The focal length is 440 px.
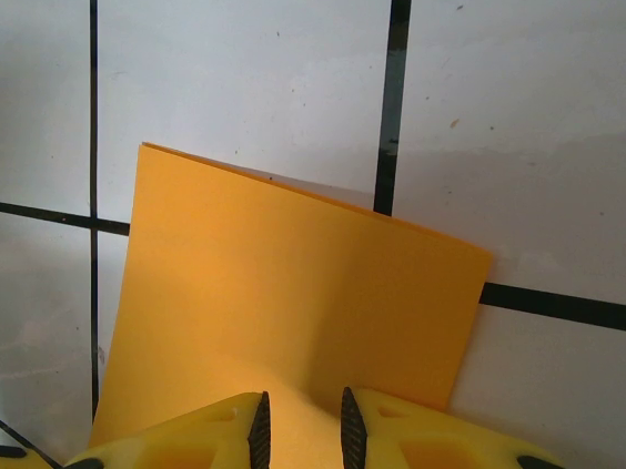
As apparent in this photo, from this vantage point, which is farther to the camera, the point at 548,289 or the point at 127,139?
the point at 127,139

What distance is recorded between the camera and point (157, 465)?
6.8 cm

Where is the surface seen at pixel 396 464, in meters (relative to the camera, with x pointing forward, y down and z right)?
(0.061, 0.033, 0.012)

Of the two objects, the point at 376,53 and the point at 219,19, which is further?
the point at 219,19

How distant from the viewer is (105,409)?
0.143 m

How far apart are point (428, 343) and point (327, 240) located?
0.094 feet

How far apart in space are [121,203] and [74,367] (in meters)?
0.067

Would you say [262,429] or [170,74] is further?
[170,74]

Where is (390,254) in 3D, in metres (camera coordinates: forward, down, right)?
(0.085, 0.004, 0.015)

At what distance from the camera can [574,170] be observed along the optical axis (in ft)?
0.230

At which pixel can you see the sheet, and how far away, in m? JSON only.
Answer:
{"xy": [298, 269], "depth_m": 0.097}

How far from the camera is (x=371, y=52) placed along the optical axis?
0.285 feet

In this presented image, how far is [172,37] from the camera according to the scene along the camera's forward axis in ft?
0.379

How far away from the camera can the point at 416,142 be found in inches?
3.27

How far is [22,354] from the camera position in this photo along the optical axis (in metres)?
0.174

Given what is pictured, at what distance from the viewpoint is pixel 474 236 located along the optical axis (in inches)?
3.10

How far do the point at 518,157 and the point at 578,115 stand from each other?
0.010 metres

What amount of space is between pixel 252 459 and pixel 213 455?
0.45 inches
